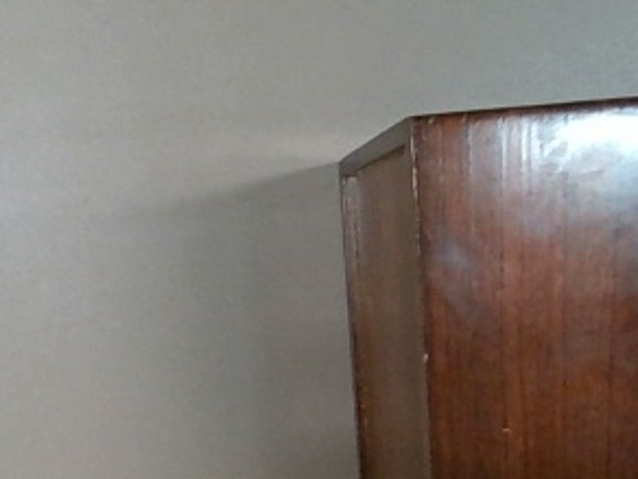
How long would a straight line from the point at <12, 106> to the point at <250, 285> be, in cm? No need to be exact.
Measured point to point, the point at <12, 106> and the point at <250, 285> are 21 cm apart.
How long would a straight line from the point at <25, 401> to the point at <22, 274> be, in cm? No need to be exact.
Measured point to point, the point at <25, 401> and the point at <22, 274> are 9 cm apart.
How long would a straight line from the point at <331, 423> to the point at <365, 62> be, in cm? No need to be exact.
Measured point to point, the point at <331, 423> and the point at <365, 62> are 26 cm apart.
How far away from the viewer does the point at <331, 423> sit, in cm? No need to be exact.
Measured from the camera, the point at <331, 423> is 62 cm away.
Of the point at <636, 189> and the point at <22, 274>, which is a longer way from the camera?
For the point at <636, 189> versus the point at <22, 274>, the deeper object is the point at <22, 274>.
